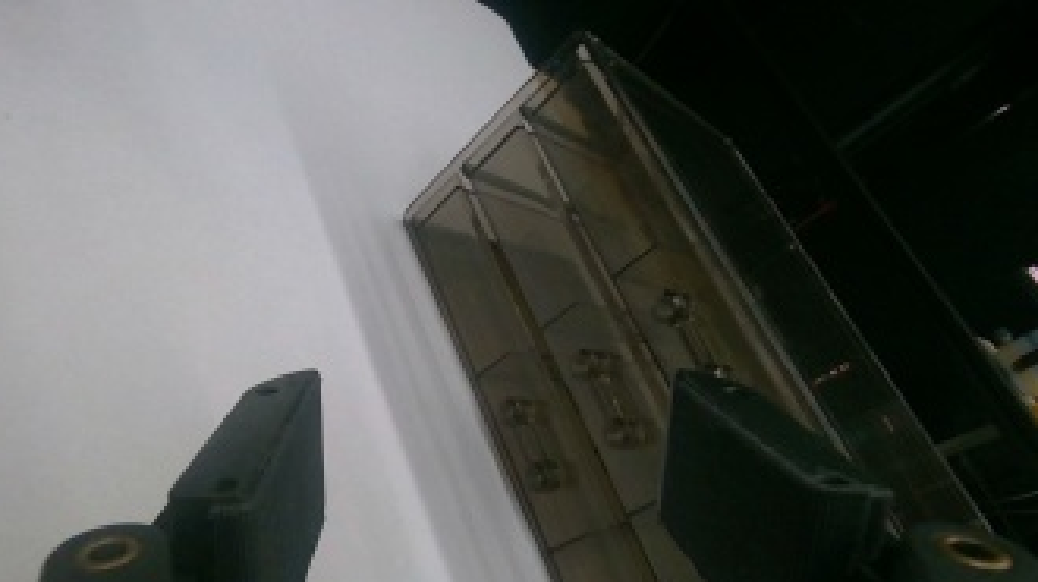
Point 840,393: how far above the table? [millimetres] approximately 86 millimetres
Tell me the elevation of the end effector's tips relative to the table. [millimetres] approximately 86 millimetres
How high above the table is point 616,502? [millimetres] approximately 37 millimetres
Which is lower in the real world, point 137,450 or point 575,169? point 137,450
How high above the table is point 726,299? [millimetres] approximately 98 millimetres
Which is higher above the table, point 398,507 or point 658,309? point 658,309
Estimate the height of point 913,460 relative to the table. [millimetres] approximately 96 millimetres
